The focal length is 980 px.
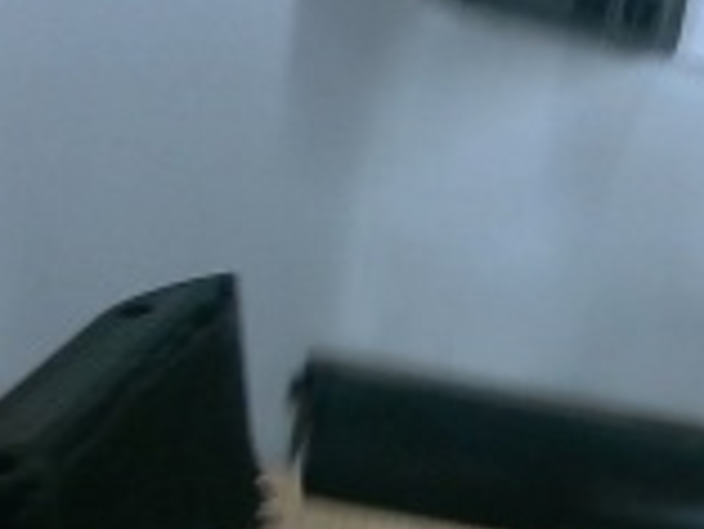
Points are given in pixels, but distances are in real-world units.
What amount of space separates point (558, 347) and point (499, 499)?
2.1 cm

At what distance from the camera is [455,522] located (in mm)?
125

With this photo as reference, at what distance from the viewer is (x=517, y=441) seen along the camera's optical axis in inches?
4.77

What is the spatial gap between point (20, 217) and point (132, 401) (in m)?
0.06

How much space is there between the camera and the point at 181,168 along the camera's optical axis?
4.92 inches

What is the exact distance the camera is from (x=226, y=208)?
0.12m

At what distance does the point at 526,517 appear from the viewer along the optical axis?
0.12 m

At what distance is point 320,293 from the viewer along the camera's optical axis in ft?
0.41

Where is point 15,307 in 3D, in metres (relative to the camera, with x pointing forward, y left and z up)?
(0.133, 0.041, -0.006)

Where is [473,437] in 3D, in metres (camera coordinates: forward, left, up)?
(0.122, -0.015, -0.022)

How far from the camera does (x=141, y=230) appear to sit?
128 mm

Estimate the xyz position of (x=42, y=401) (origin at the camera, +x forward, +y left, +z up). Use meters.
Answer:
(0.079, 0.023, -0.010)

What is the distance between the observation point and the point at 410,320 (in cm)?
12.5

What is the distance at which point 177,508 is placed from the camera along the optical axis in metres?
0.09
